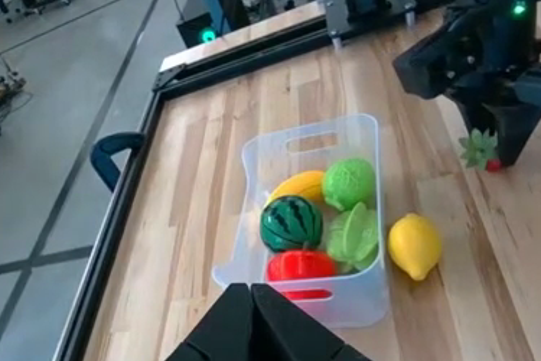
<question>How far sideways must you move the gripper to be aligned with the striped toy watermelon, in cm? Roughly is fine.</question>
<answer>6 cm right</answer>
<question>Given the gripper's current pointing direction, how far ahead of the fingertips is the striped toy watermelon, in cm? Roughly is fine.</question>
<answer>31 cm</answer>
